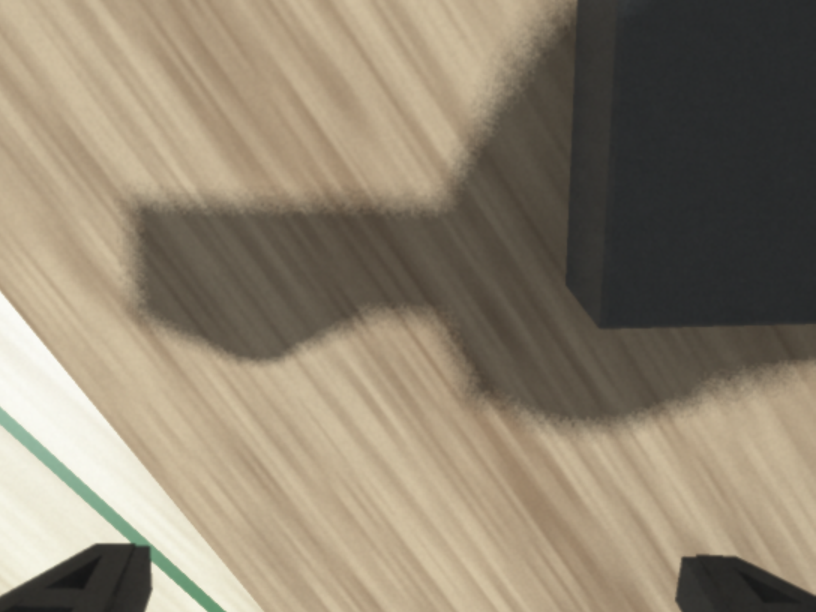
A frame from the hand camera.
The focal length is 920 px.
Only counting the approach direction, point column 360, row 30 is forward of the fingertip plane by 0.049 m.
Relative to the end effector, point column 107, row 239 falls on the left.
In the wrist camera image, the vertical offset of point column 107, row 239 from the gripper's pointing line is 0.030 m up.
